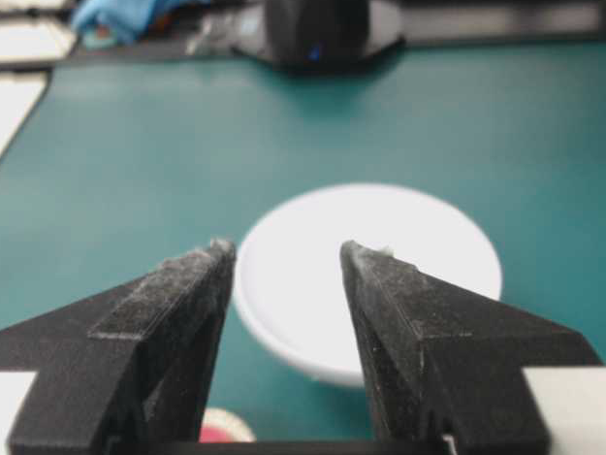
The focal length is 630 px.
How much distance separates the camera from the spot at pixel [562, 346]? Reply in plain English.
That's 8.4 centimeters.
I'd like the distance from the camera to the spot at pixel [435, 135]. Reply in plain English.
59.1 centimeters.
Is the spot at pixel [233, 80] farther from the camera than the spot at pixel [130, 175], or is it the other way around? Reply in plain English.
The farther one is the spot at pixel [233, 80].
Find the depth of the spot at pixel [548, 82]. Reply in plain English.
Depth: 65.2 centimeters.
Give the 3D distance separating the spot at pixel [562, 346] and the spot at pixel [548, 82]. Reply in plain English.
Around 63.0 centimeters.
